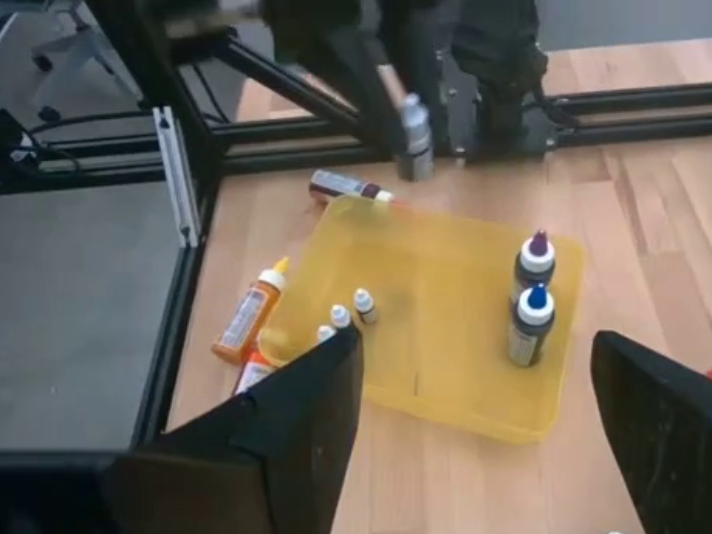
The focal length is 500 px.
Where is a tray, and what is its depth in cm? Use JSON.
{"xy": [451, 270], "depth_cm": 53.2}
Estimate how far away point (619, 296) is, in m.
0.504
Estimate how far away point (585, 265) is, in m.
0.527
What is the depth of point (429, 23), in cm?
23.7
